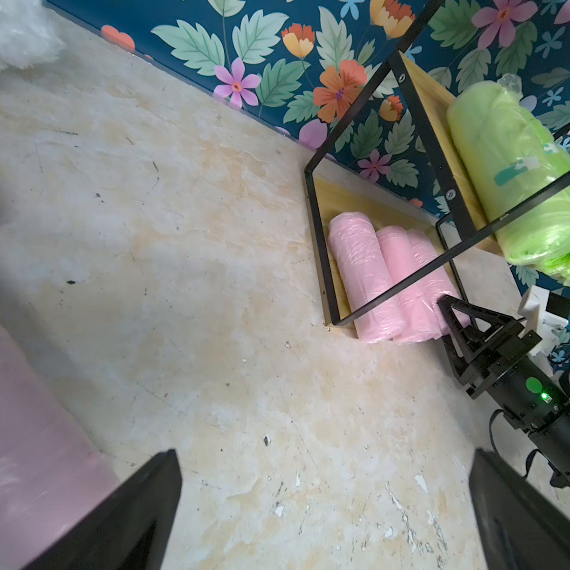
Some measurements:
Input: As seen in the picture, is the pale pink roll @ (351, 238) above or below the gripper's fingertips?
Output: above
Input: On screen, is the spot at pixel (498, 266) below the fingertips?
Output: no
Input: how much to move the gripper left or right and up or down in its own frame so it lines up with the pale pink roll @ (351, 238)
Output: 2.2cm right; 2.5cm down
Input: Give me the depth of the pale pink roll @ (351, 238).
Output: 35.0cm
